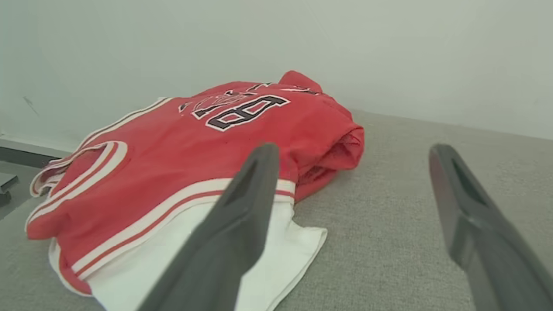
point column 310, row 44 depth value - 26.5 in
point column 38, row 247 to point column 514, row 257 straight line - 13.1 in
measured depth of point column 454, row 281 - 9.8 in
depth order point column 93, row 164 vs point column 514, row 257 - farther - point column 93, row 164
